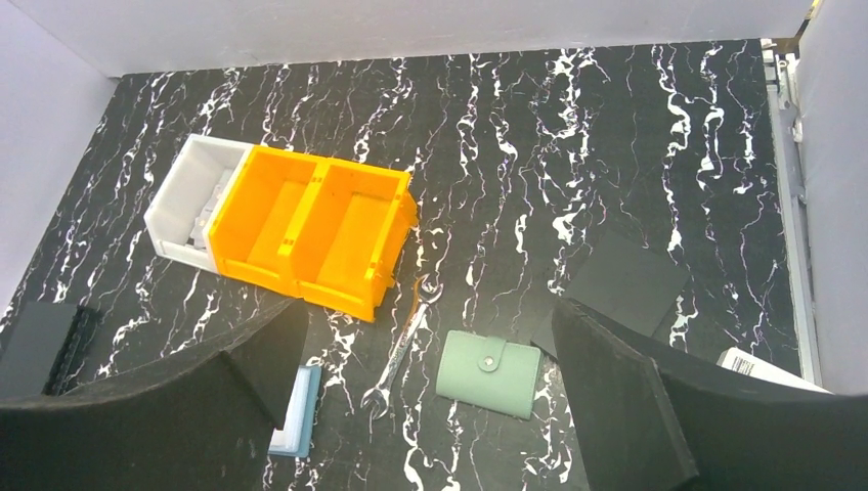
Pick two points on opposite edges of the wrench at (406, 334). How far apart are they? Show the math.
True size ≈ 17.3 cm
Edge pixels: (370, 413), (431, 281)
Apparent size = √((431 - 370)² + (413 - 281)²) = 145 px
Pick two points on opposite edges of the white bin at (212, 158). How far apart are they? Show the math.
True size ≈ 18.4 cm
Edge pixels: (176, 260), (211, 137)
Apparent size = √((211 - 176)² + (260 - 137)²) = 128 px
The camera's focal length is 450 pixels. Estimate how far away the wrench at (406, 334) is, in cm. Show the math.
Distance from the camera = focal length × true size / apparent size = 450 × 17.3 / 145 = 53.7 cm
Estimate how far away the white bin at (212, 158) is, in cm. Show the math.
Distance from the camera = focal length × true size / apparent size = 450 × 18.4 / 128 = 64.7 cm
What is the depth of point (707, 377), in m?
0.08
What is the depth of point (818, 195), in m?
0.49
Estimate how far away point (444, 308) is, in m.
0.55
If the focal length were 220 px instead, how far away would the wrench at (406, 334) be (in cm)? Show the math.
Distance from the camera = focal length × true size / apparent size = 220 × 17.3 / 145 = 26.2 cm
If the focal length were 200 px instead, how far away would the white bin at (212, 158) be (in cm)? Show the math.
Distance from the camera = focal length × true size / apparent size = 200 × 18.4 / 128 = 28.7 cm
